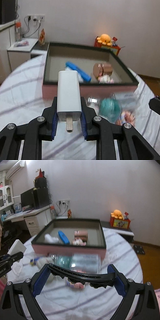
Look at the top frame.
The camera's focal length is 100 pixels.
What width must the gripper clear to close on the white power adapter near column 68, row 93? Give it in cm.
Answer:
2.3 centimeters.
